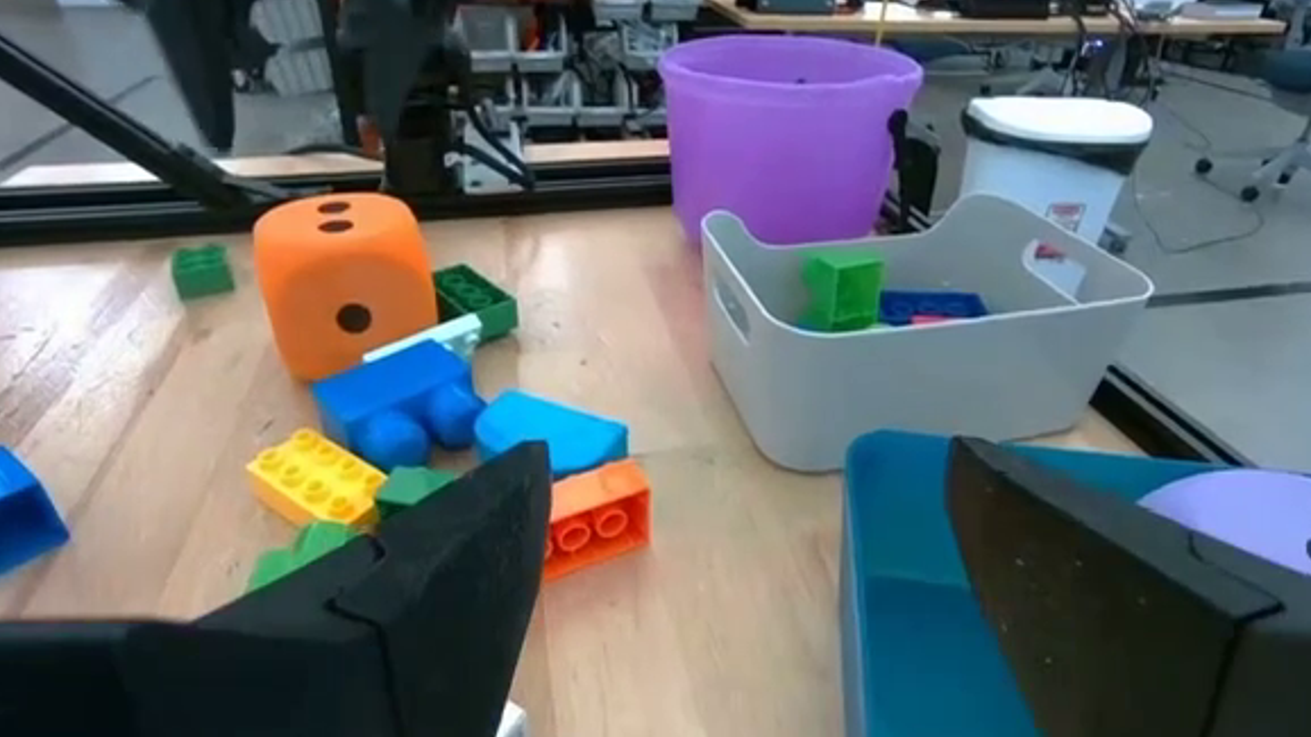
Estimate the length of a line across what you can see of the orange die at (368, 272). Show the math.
Actual size ≈ 8.1 cm
Edges: (266, 302), (427, 255)
Apparent size = sqrt((427 - 266)^2 + (302 - 255)^2) = 168 px
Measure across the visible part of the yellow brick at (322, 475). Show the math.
Actual size ≈ 3.5 cm
Edges: (293, 523), (339, 448)
Apparent size = sqrt((339 - 293)^2 + (523 - 448)^2) = 88 px
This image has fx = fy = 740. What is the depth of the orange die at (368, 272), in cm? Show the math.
Distance from the camera = focal length * actual size / apparent size = 740 * 8.1 / 168 = 35.7 cm
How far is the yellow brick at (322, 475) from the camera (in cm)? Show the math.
Distance from the camera = focal length * actual size / apparent size = 740 * 3.5 / 88 = 29.4 cm
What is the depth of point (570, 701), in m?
0.245
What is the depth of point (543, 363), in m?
0.417
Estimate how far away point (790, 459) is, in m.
0.339
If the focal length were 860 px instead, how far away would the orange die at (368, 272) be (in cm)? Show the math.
Distance from the camera = focal length * actual size / apparent size = 860 * 8.1 / 168 = 41.5 cm
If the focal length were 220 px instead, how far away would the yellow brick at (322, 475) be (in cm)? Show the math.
Distance from the camera = focal length * actual size / apparent size = 220 * 3.5 / 88 = 8.8 cm
